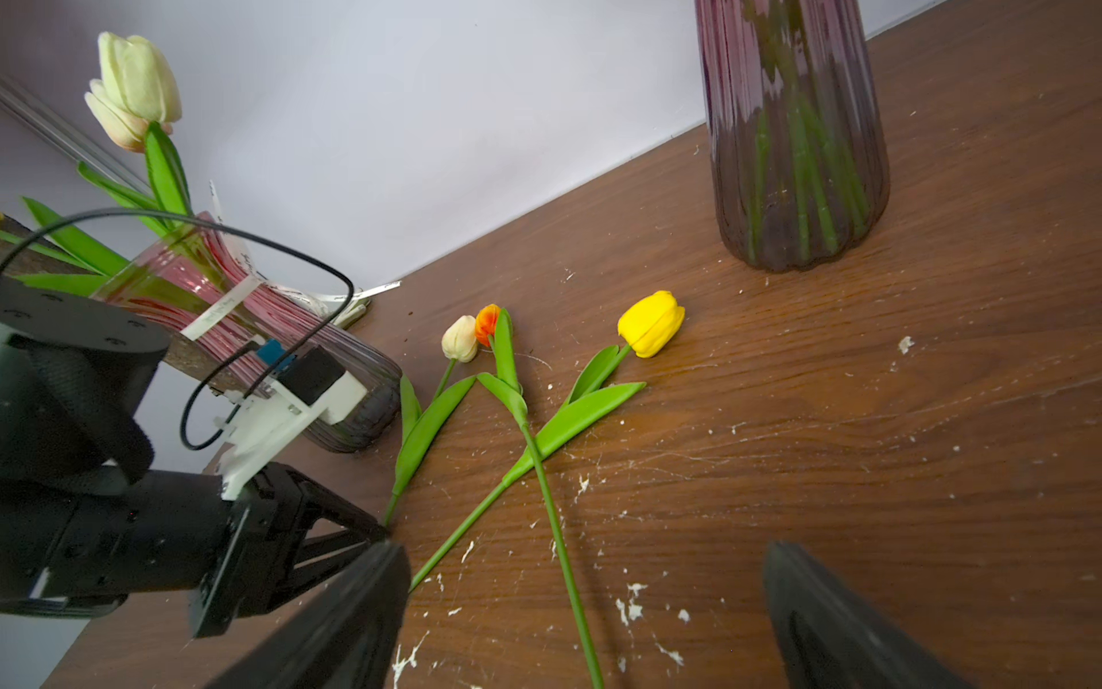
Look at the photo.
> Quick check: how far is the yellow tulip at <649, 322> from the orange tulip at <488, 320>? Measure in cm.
around 17.9cm
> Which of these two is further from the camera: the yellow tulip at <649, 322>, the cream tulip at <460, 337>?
the cream tulip
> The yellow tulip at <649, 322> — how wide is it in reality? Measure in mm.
around 43mm
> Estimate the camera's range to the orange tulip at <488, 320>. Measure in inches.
around 14.9in
